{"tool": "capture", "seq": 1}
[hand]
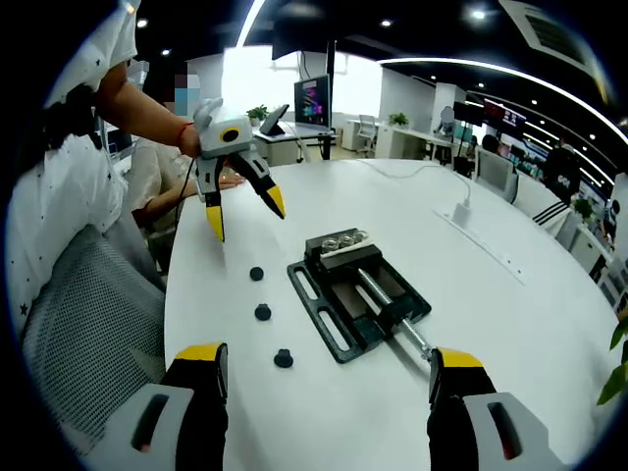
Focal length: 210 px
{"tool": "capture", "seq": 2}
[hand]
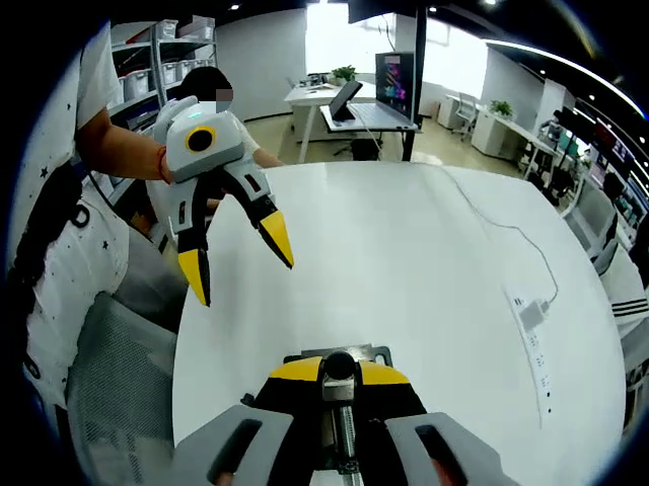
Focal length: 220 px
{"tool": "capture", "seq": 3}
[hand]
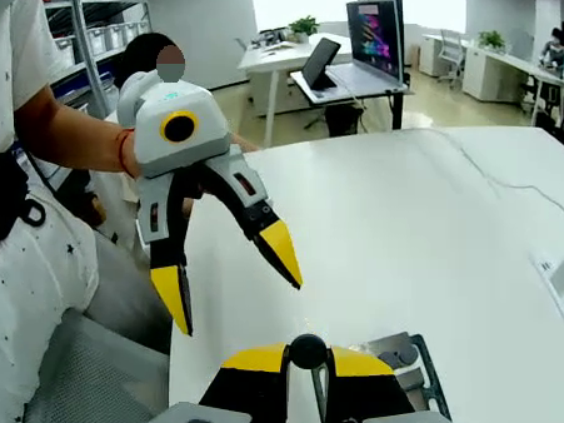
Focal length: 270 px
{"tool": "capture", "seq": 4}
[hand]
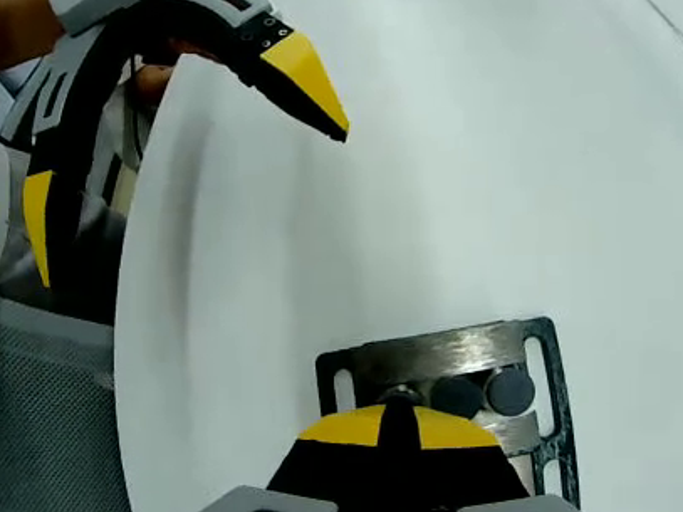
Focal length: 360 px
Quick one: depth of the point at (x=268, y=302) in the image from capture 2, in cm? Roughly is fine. Approximately 30 centimeters.
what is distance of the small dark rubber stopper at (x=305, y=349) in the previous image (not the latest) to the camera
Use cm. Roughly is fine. Approximately 11 centimeters.
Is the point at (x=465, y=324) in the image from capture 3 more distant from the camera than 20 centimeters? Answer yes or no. Yes.
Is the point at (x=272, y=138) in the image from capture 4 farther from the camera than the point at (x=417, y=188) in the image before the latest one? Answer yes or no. No.
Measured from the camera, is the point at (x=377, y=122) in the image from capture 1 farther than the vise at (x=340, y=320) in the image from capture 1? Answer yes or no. Yes.
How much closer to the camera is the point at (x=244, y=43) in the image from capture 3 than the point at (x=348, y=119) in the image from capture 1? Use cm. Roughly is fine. 53 centimeters.
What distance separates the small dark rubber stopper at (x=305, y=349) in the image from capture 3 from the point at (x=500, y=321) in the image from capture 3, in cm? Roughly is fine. Approximately 32 centimeters.
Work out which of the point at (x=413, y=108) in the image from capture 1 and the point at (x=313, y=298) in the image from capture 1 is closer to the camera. The point at (x=313, y=298) in the image from capture 1.
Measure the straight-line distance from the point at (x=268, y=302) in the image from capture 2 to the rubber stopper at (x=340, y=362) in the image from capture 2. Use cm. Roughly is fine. Approximately 21 centimeters.
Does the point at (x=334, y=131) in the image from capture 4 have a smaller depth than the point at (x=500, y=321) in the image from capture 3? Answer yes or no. Yes.
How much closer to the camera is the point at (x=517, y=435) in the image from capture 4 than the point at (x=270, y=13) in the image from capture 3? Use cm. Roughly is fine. 303 centimeters.
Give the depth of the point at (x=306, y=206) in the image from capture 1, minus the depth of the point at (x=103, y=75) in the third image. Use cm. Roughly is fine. -113 centimeters.
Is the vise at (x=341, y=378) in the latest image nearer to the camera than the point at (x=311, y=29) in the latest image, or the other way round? The vise at (x=341, y=378) in the latest image.
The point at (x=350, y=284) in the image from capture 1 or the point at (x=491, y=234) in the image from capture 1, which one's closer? The point at (x=350, y=284) in the image from capture 1.
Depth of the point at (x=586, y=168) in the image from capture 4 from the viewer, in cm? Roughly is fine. Approximately 20 centimeters.
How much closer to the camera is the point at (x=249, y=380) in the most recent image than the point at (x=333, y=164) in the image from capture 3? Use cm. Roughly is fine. 34 centimeters.
